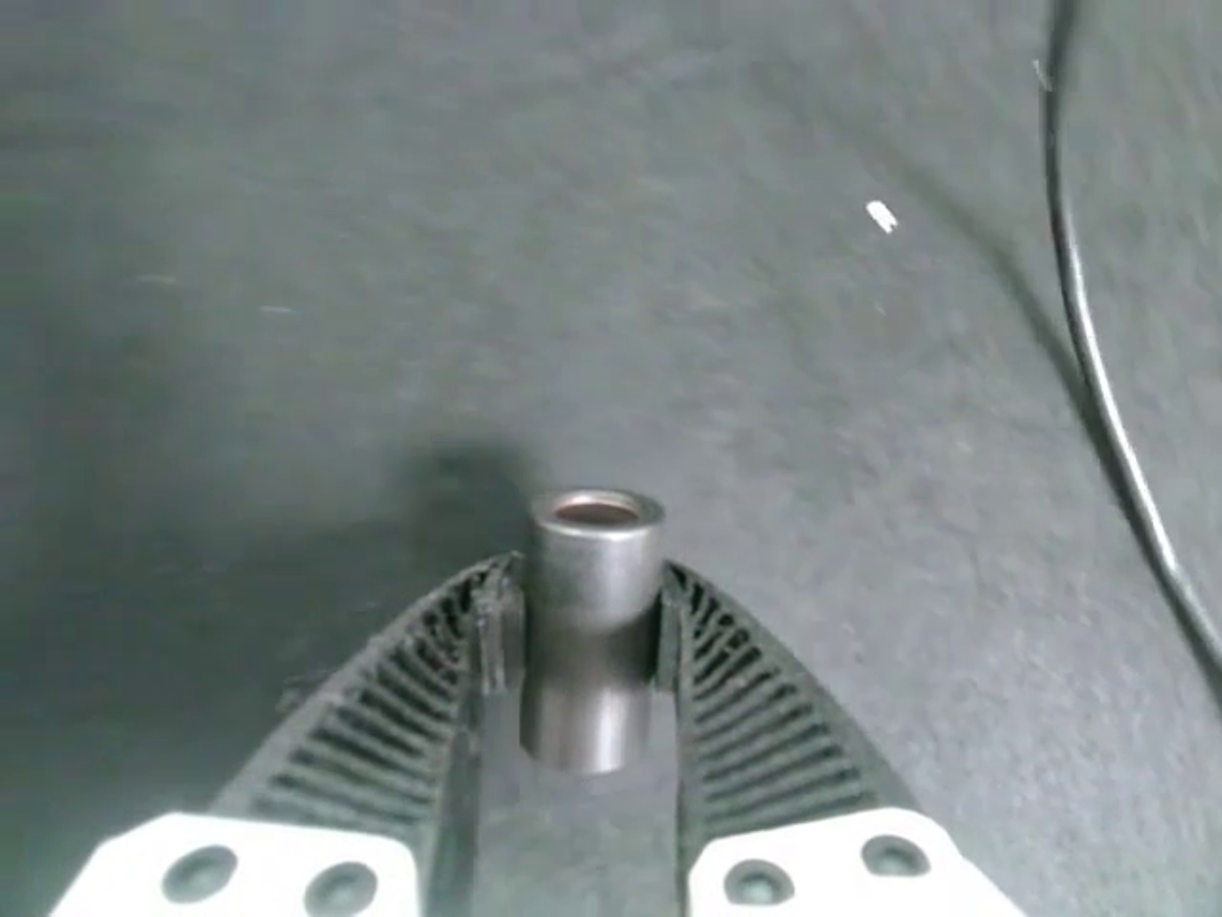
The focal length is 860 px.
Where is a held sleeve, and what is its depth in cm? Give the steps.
Position in the image: (594, 640)
Edge pixels: (594, 490), (594, 772)
Size in pixels = 772 - 490 = 282 px
Physical size: about 4.0 cm
Distance = focal length * physical size / size in pixels = 860 * 4.0 / 282 = 12.2 cm
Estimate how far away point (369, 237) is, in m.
0.156
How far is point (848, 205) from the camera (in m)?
0.165
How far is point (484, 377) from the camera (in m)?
0.156
